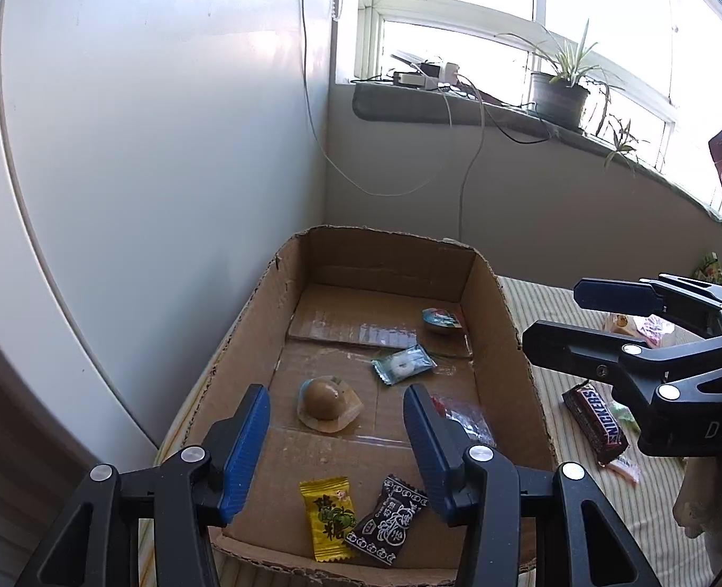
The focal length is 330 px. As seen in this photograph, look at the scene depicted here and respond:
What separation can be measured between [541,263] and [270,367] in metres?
0.71

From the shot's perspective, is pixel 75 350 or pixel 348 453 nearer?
pixel 75 350

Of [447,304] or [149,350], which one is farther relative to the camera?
[447,304]

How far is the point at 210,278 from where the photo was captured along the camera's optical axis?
258 millimetres

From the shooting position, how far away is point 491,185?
0.63m

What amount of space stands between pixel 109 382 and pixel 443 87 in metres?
0.76

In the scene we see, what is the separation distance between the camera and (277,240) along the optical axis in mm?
432

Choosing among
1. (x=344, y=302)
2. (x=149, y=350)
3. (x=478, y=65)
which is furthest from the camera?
(x=478, y=65)

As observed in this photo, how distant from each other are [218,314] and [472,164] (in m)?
0.57

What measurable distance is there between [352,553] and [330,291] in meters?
0.23

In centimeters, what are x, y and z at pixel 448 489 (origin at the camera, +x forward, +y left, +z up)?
(6.7, -2.2, -4.7)

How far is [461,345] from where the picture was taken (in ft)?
0.87

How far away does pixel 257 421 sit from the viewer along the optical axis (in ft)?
0.31

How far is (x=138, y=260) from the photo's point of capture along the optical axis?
0.16 meters

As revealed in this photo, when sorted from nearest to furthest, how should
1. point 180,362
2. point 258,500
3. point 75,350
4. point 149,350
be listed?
point 75,350 → point 258,500 → point 149,350 → point 180,362

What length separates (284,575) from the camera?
118 mm

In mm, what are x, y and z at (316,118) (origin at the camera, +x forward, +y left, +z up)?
(511, 72, 309)

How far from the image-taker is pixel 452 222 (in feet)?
2.27

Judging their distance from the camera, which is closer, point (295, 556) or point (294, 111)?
point (295, 556)

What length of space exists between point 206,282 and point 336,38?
563 millimetres

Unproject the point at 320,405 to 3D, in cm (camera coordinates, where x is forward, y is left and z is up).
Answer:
(19.8, 2.6, -7.1)

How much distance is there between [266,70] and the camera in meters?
0.28

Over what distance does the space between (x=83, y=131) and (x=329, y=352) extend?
0.729ft
